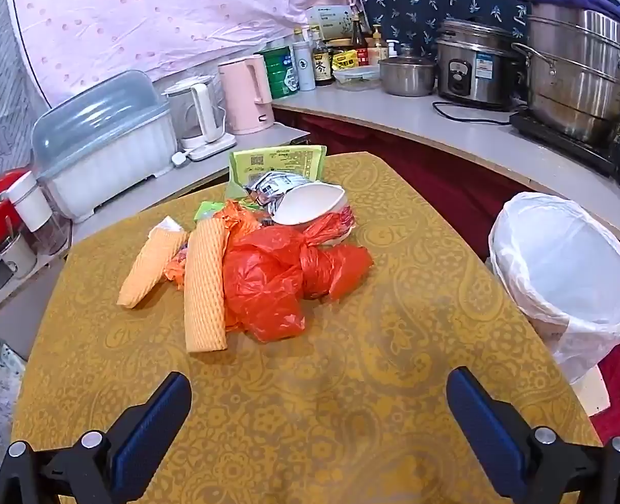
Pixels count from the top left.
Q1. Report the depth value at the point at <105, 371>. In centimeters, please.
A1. 30.3 cm

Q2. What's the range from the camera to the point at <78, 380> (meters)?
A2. 0.293 m

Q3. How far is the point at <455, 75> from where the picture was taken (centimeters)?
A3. 70.8 cm

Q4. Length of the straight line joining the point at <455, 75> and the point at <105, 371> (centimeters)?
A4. 100.0 cm

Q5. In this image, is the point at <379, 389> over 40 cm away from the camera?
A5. no

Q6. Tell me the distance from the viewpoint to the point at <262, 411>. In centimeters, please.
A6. 25.3 cm

